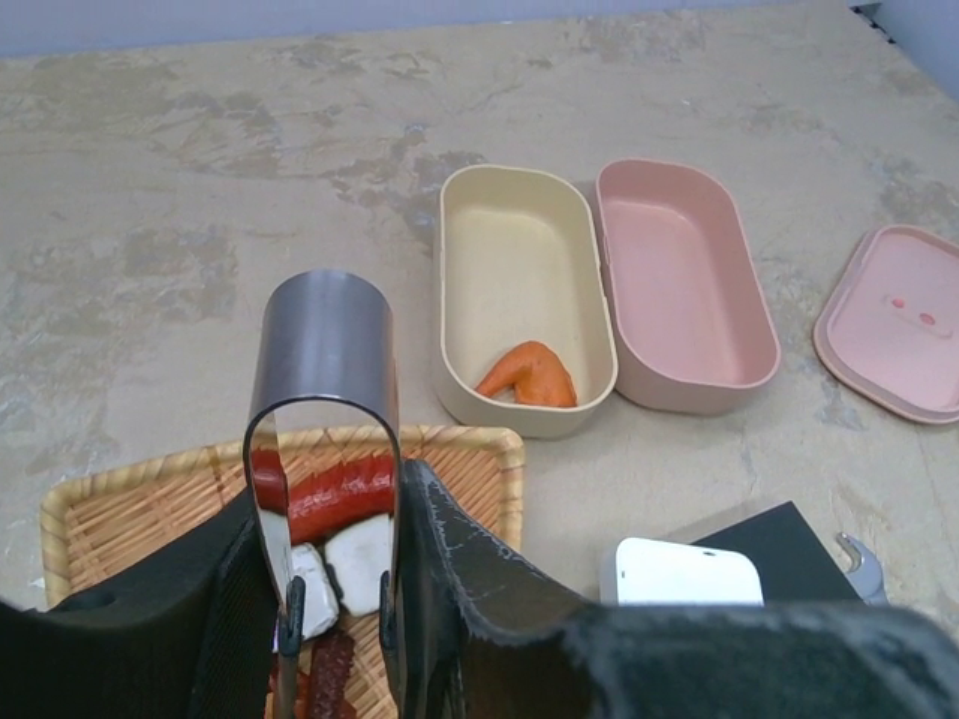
tool tip to the woven wicker basket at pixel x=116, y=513	20.2 centimeters
